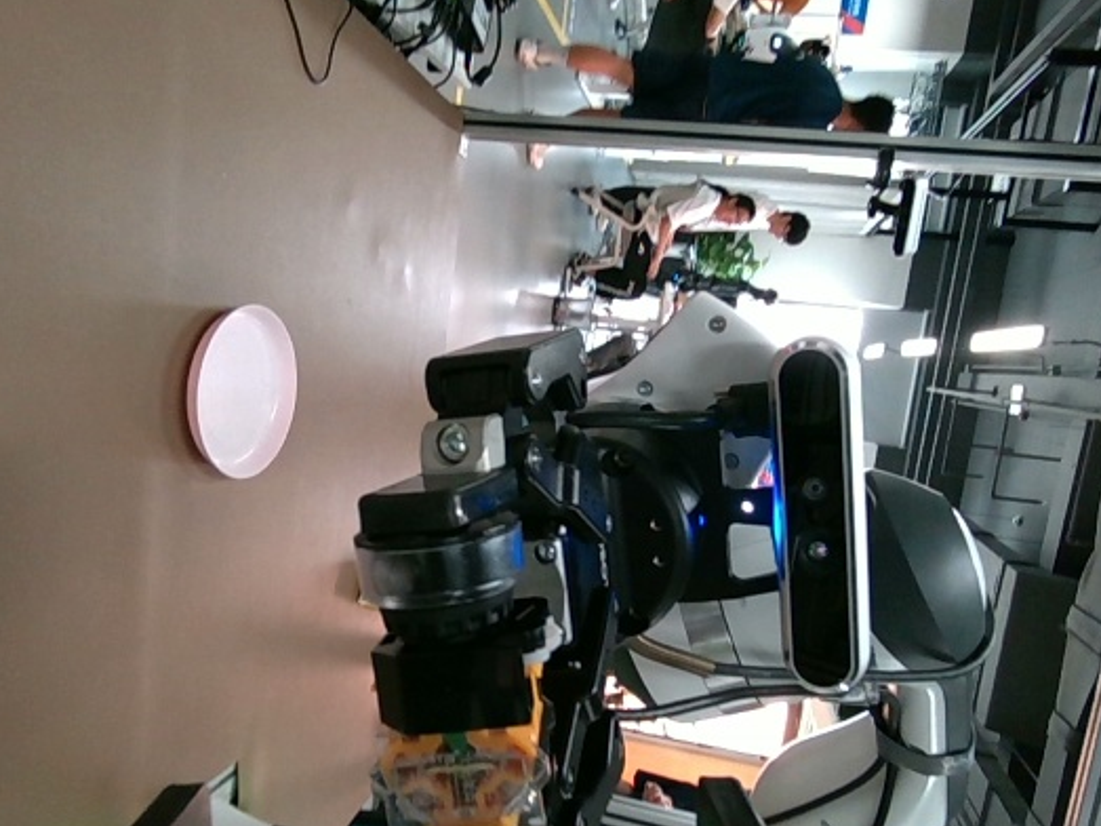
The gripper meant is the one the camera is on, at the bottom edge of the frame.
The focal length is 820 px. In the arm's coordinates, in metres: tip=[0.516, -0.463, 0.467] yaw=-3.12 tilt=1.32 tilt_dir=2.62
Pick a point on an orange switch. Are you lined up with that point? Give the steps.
Orange switch: pixel (464, 782)
Spot straight below the gripper: (460, 794)
Offset right in the image ≈ -0.007 m
Offset up in the image ≈ 0.015 m
Image right, in the arm's axes = (cos(yaw), sin(yaw)) = (cos(-3.12), sin(-3.12)) = (-1.000, -0.022)
Image up, in the arm's axes = (-sin(yaw), cos(yaw)) = (0.022, -1.000)
Move = offset right * image right + offset up * image up = -0.007 * (-1.000, -0.022) + 0.015 * (0.022, -1.000) = (0.007, -0.015) m
Target = tip + move = (0.516, -0.463) + (0.007, -0.015) = (0.523, -0.478) m
Distance to move = sqrt(0.007^2 + (-0.015)^2) = 0.017 m
Lined up (within 0.02 m)? 0.017 < 0.02, so yes
